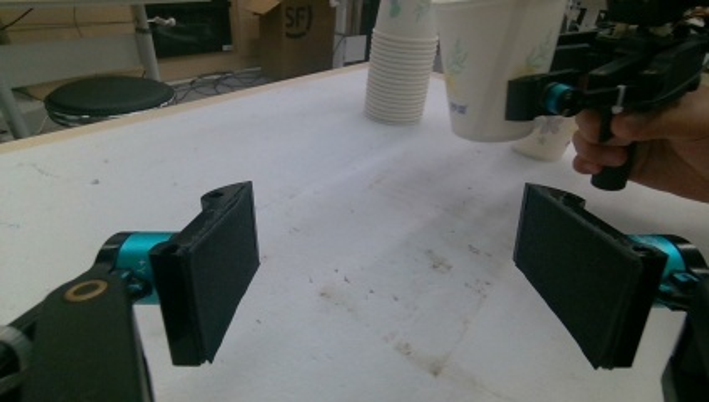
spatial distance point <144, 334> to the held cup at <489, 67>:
22.3 centimeters
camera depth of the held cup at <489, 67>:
20.1 centimeters
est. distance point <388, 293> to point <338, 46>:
233.4 centimeters
